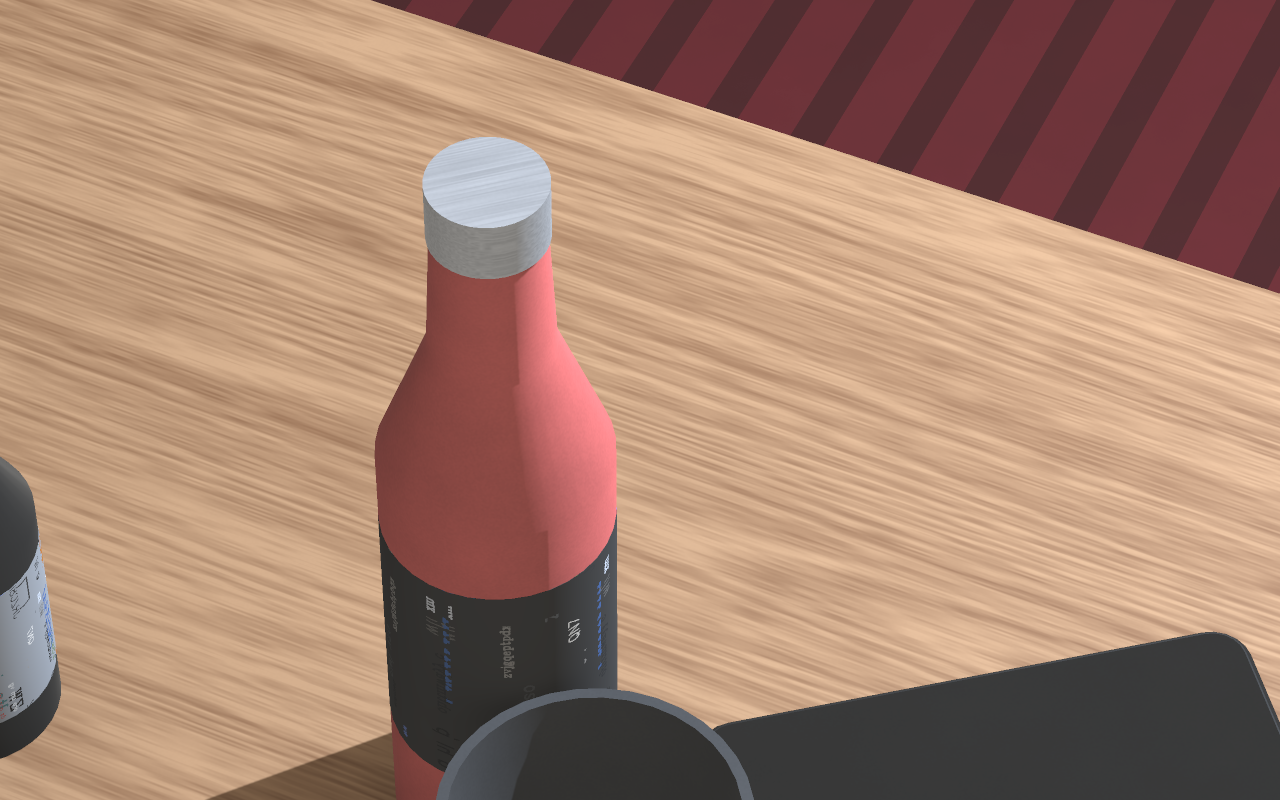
depth reading for the bottle @ (491,476):
1.10 metres.
the surface at (846,110) depth:
2.66 metres.
the surface at (1234,287) camera range:
1.35 metres.
